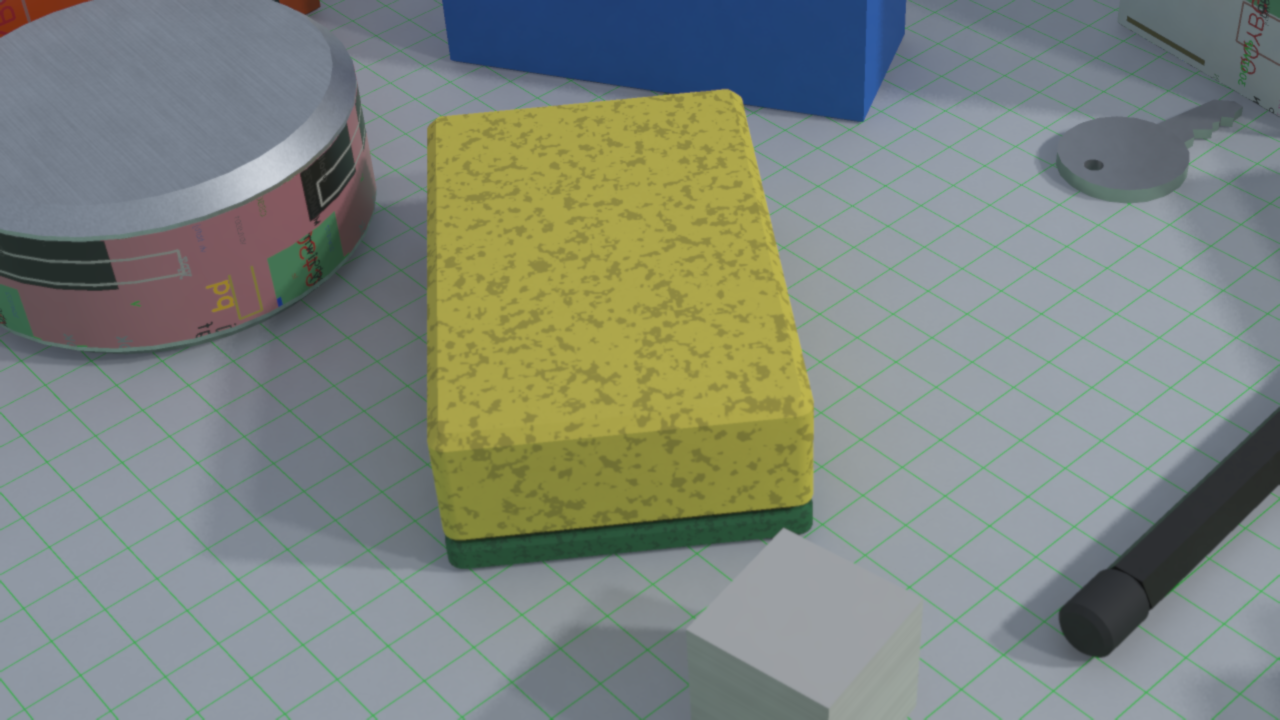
Is the key at pixel (1137, 152) more in the foreground than point (965, 446)? (Y/N)
N
i need the depth for the sponge at pixel (609, 334)
Report lengths in cm. Use a full sentence.
From the lens, the sponge at pixel (609, 334) is about 30.3 cm away.
Need depth of the can at pixel (174, 171) from the camera. Report lengths in cm. Use a full sentence.
Measured from the camera, the can at pixel (174, 171) is 33.6 cm away.
Please verify whether the lens is less than 20 cm from point (1063, 306). (Y/N)
N
I'd like the distance from the camera to point (1242, 95). Report lengths in cm. Use a full sentence.
In this image, the depth of point (1242, 95) is roughly 39.8 cm.
distance camera point (1175, 583)
Report lengths in cm. Use a full sentence.
The camera is separated from point (1175, 583) by 28.8 cm.
From the can at pixel (174, 171), how far is the sponge at pixel (609, 334), in cm? Use a full sentence.
The real-world distance between the can at pixel (174, 171) and the sponge at pixel (609, 334) is approximately 9.1 cm.
Please report the distance between the lens and point (727, 23). Report lengths in cm. Use a full sentence.
The distance between the lens and point (727, 23) is 39.3 cm.
